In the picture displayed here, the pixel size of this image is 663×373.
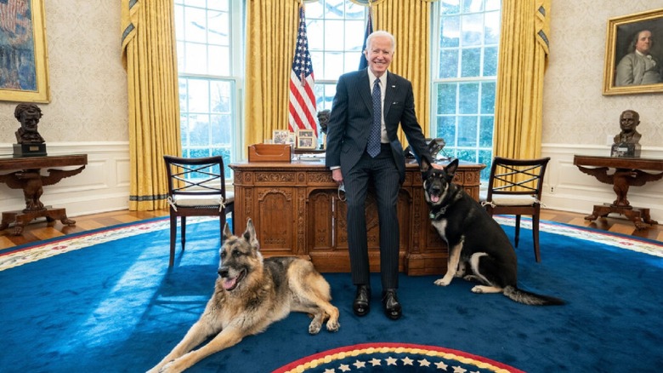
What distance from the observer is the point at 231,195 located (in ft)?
11.9

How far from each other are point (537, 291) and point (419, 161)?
123cm

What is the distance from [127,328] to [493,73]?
6083mm

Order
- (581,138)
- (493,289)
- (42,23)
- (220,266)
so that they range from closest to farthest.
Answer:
1. (220,266)
2. (493,289)
3. (42,23)
4. (581,138)

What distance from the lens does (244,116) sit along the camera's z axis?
6.57m

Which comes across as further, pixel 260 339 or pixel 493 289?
pixel 493 289

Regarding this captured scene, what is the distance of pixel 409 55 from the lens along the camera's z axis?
643 cm

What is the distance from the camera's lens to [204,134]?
21.6ft

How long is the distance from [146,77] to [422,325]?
4988mm

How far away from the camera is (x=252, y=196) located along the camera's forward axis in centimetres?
312

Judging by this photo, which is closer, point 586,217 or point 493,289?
point 493,289

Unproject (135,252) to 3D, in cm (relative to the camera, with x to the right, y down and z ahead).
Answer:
(-178, 60, 378)

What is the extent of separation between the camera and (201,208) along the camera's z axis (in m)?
3.37

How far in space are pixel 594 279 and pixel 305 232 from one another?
2.22 m

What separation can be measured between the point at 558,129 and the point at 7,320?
6529 mm

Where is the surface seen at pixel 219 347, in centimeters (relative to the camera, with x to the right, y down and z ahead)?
(-55, 79, 203)

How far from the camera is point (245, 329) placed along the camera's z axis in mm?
2143

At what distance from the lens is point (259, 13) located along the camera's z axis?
6.18m

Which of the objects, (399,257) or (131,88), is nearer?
(399,257)

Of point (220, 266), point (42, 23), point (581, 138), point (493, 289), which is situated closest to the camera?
point (220, 266)

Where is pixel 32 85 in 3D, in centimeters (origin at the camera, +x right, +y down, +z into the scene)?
(-350, -118, 488)

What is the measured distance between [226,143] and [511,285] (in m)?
5.17

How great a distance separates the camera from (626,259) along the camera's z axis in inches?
145
